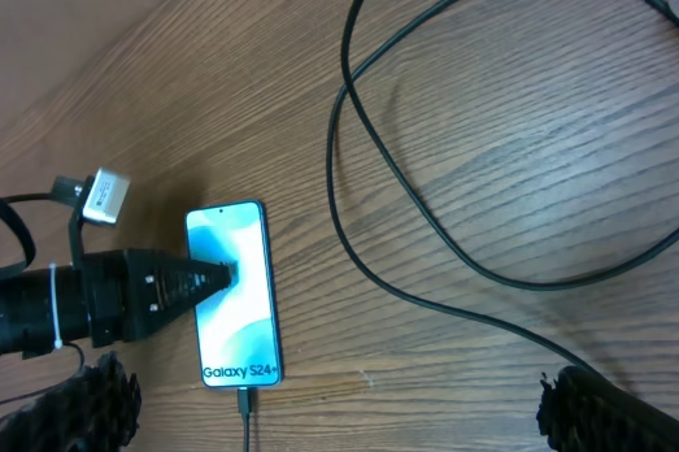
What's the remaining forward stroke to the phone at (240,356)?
0.218 metres along the approach axis.
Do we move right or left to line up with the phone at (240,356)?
Should be left.
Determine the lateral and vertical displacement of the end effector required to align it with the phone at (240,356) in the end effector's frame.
It's 0.098 metres left and 0.182 metres down.
